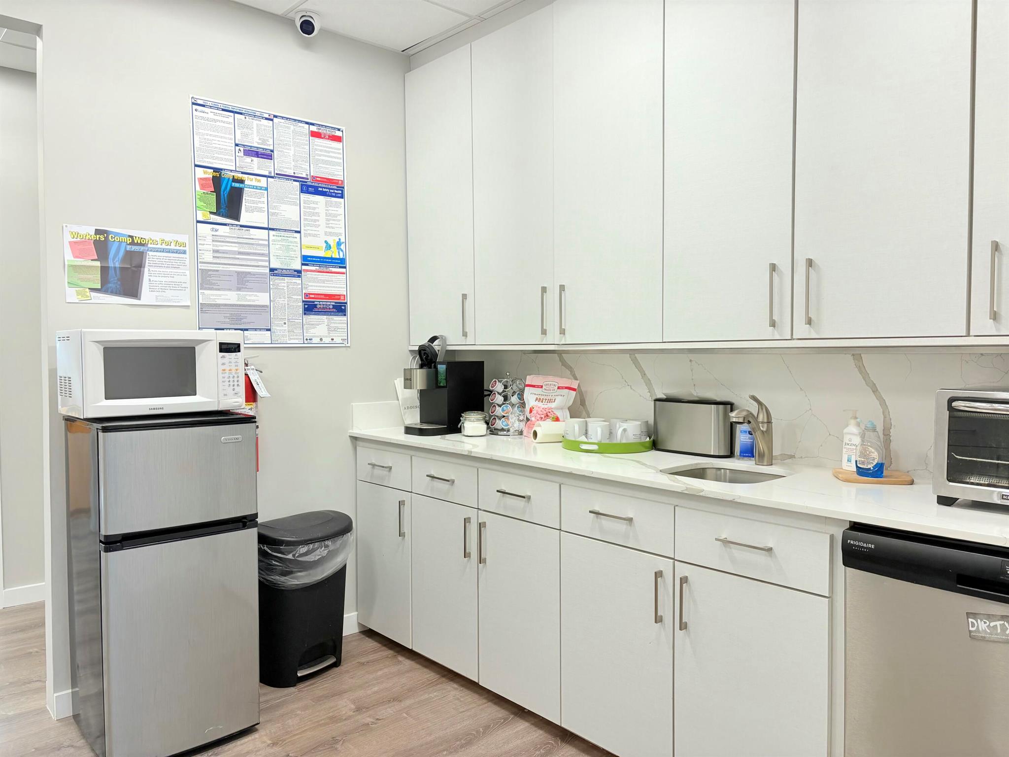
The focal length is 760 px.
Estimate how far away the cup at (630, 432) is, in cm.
278.3
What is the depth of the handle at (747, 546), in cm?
195.7
